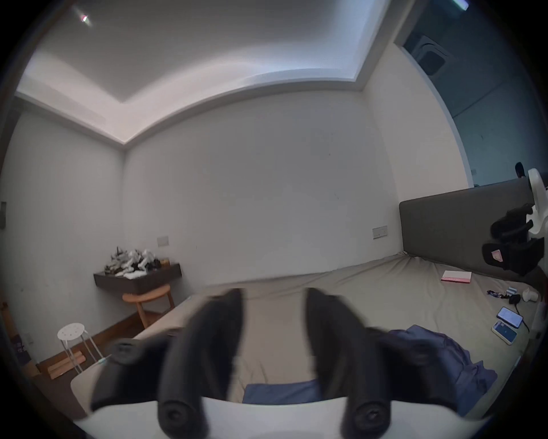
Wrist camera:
Which of pixel column 292, row 163 and pixel column 316, row 285 is at the front, depth-wise?
pixel column 316, row 285

What's the distance to pixel column 248, row 166 from the camera position? [m] Roughly is fine. Digits only.
1.4

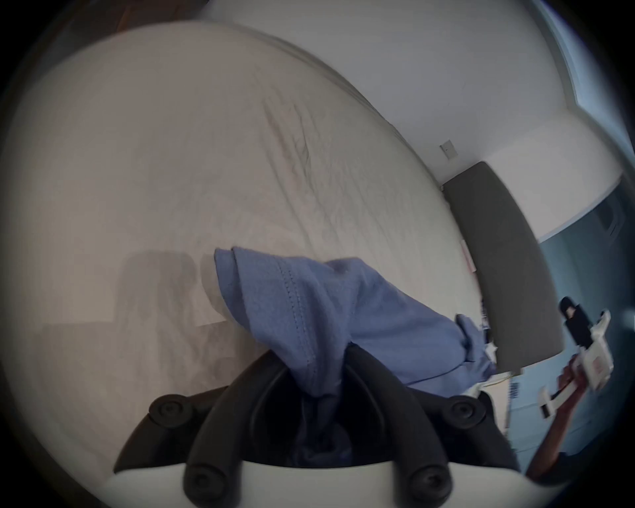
Which of pixel column 384, row 264 and pixel column 230, row 192 is at the front, depth-wise?
pixel column 230, row 192

What's the distance to pixel column 482, row 273 from the camera position? [m] Roughly is fine. Digits only.
0.9

